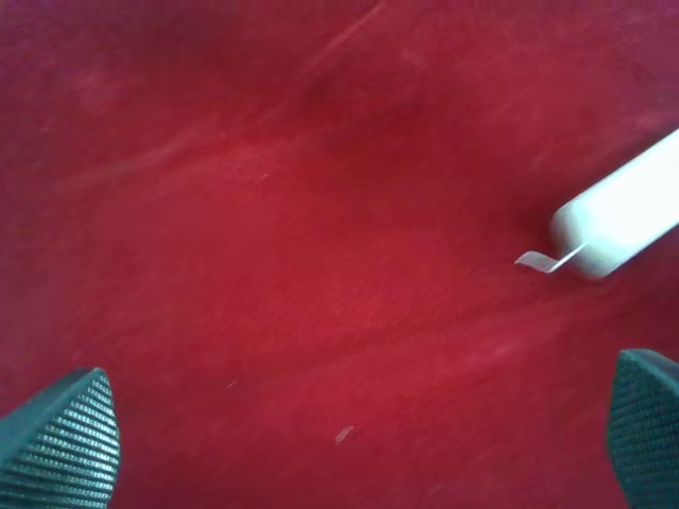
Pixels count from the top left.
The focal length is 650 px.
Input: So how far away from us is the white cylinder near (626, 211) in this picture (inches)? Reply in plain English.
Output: Around 15.8 inches.
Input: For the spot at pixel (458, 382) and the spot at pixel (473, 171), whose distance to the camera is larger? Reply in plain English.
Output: The spot at pixel (473, 171) sits farther back.
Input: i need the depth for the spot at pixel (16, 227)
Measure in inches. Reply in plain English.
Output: 14.9 inches, roughly.
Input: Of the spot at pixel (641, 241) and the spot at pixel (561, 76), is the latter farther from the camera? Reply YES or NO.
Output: YES
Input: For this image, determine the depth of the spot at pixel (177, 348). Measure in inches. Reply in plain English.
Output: I'd say 14.1 inches.
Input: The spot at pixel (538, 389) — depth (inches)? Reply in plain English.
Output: 14.6 inches from the camera.
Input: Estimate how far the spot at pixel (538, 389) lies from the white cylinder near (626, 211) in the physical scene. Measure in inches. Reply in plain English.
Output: I get 4.9 inches.
